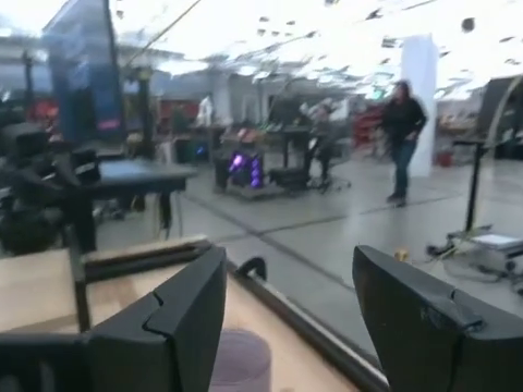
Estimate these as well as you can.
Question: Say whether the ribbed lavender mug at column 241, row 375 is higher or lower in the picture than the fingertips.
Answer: The ribbed lavender mug at column 241, row 375 is lower in the picture.

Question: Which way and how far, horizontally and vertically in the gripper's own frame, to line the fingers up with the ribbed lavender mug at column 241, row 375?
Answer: Go 24 mm to the left and 218 mm down.

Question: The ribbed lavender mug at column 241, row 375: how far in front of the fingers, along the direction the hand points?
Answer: 157 mm more.

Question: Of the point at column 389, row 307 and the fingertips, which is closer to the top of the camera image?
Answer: The fingertips are closer to the top edge than the point at column 389, row 307.

